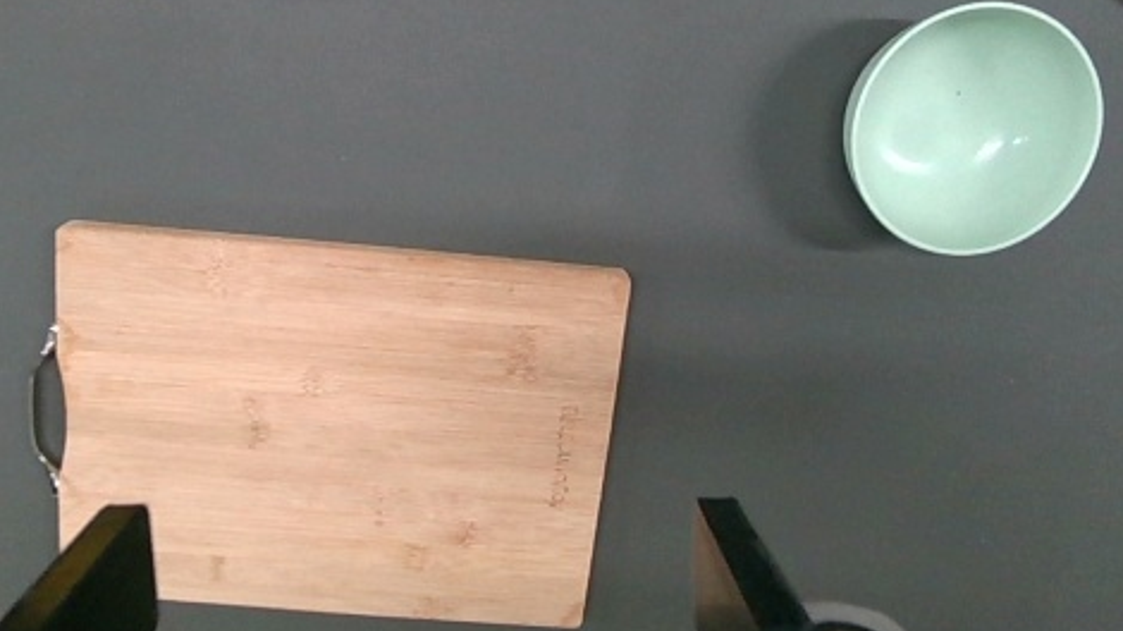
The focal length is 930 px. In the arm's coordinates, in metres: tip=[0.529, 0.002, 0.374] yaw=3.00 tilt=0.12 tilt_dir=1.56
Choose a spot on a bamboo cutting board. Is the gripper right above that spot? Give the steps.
Bamboo cutting board: at (359, 429)
Where the gripper would land: (456, 185)
Offset right in the image: about -0.063 m
Offset up in the image: about -0.146 m
Image right, in the arm's axes = (cos(yaw), sin(yaw)) = (cos(3.00), sin(3.00)) = (-0.990, 0.141)
Image up, in the arm's axes = (-sin(yaw), cos(yaw)) = (-0.141, -0.990)
Move = offset right * image right + offset up * image up = -0.063 * (-0.990, 0.141) + (-0.146) * (-0.141, -0.990) = (0.083, 0.136) m
Goal = tip + move = (0.529, 0.002) + (0.083, 0.136) = (0.612, 0.138) m
Distance to move = sqrt(0.083^2 + 0.136^2) = 0.159 m
Lined up (within 0.02 m)? 0.159 >= 0.02, so no
